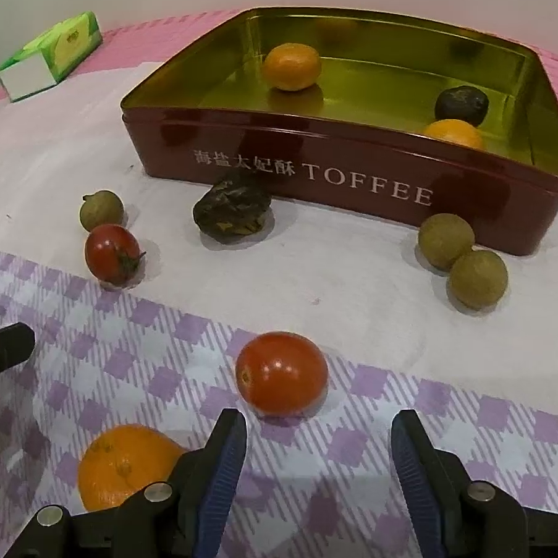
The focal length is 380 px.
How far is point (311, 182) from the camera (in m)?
0.17
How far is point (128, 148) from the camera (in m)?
0.23
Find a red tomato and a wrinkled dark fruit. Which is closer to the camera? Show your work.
Red tomato: pixel (280, 371), depth ≈ 11.9 cm
Wrinkled dark fruit: pixel (235, 204), depth ≈ 15.6 cm
Comparison: 11.9 < 15.6
Answer: red tomato
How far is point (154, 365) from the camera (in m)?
0.15
